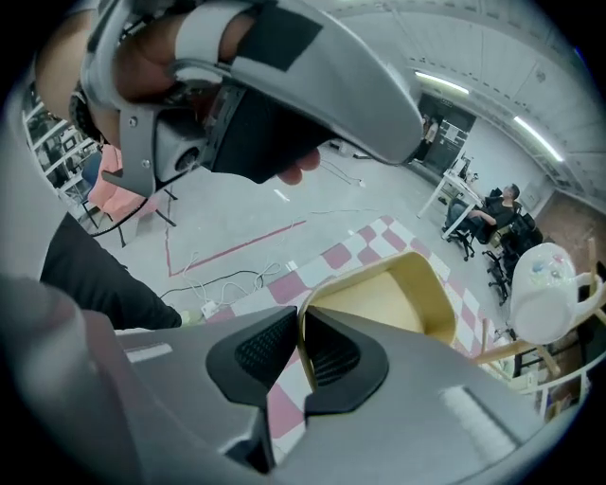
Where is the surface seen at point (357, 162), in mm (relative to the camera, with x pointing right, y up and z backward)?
(1234, 1727, -2940)

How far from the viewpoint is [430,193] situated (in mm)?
2758

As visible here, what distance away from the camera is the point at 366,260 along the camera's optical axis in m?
0.337

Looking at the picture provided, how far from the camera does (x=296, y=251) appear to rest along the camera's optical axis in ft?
3.619

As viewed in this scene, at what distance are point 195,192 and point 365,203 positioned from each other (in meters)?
2.117

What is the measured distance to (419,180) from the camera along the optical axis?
3326mm

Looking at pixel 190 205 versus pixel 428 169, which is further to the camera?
pixel 428 169

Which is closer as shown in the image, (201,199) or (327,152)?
(201,199)

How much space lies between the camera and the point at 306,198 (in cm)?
161.1

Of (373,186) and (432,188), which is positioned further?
(432,188)

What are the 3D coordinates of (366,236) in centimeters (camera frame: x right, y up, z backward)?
(18.2, 0.4, -39.0)

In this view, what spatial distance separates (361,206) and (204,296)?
5.912ft

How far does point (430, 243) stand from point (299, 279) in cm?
199.1

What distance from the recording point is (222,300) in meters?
0.762

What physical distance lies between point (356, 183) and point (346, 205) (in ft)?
2.512

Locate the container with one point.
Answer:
[398, 304]

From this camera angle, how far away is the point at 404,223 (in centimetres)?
163.5

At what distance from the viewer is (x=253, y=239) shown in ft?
3.659
